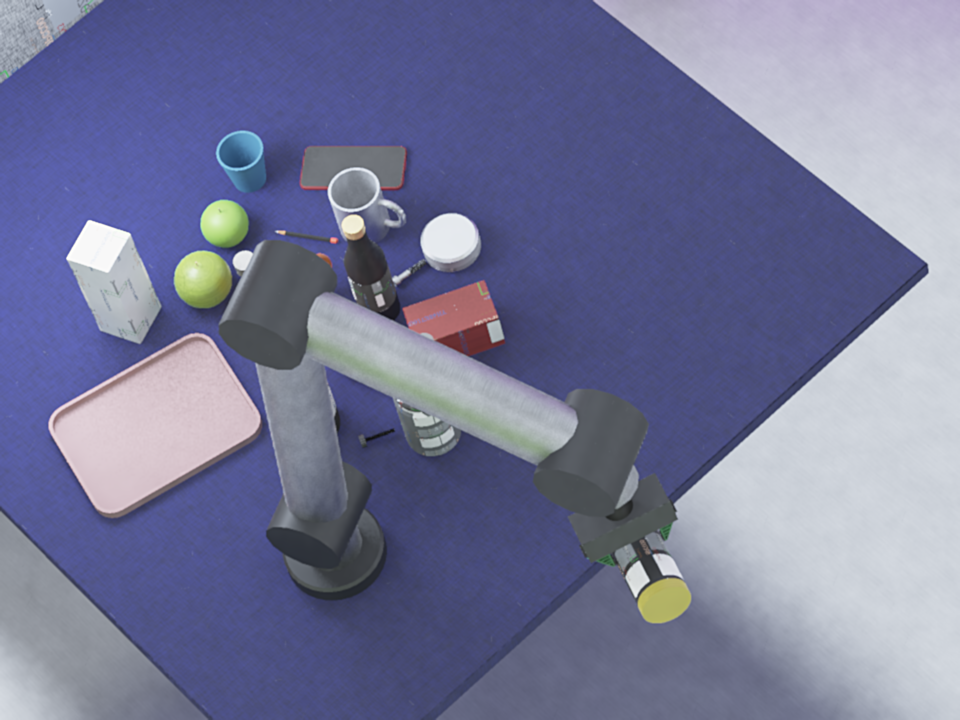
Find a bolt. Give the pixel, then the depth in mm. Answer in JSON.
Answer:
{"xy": [408, 273], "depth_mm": 5026}

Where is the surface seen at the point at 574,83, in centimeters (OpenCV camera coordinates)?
(14.2, -41.6, 516.8)

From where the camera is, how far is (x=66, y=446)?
4.97 m

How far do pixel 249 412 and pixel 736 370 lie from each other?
27.73 inches

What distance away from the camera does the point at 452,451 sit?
4.88 metres

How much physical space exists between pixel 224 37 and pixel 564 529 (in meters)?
1.04

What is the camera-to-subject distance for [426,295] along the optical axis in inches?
197.47

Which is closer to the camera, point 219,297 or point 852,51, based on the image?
point 219,297

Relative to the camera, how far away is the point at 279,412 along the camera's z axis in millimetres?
4364

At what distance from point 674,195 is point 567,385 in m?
0.35

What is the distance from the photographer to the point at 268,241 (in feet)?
13.74

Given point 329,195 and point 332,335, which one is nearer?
point 332,335

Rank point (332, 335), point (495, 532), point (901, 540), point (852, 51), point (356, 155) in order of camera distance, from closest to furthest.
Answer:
1. point (332, 335)
2. point (495, 532)
3. point (356, 155)
4. point (901, 540)
5. point (852, 51)

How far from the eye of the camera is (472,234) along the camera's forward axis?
5016mm

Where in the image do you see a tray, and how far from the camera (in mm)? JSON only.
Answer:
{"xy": [155, 425], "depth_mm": 4967}

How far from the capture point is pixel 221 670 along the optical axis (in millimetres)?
4754

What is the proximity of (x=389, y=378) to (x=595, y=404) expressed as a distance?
257 millimetres

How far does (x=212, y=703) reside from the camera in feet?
15.52

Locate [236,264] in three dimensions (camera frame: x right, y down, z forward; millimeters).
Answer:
(-359, -141, 5065)
